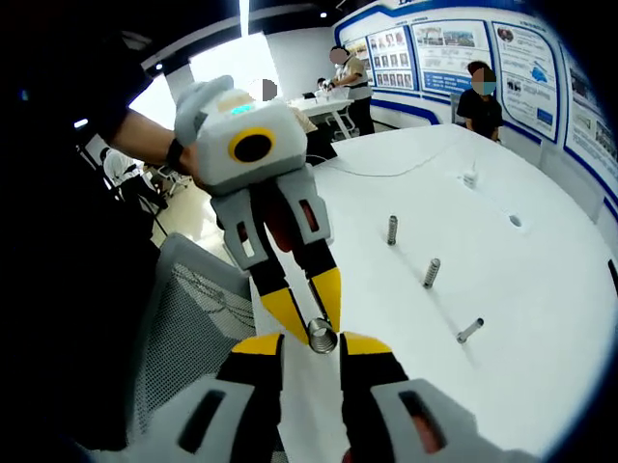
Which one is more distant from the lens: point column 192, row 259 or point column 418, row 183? point column 418, row 183
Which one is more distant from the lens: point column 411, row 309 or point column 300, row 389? point column 411, row 309
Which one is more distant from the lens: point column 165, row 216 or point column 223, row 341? point column 165, row 216
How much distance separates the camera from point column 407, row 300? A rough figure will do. 26 cm
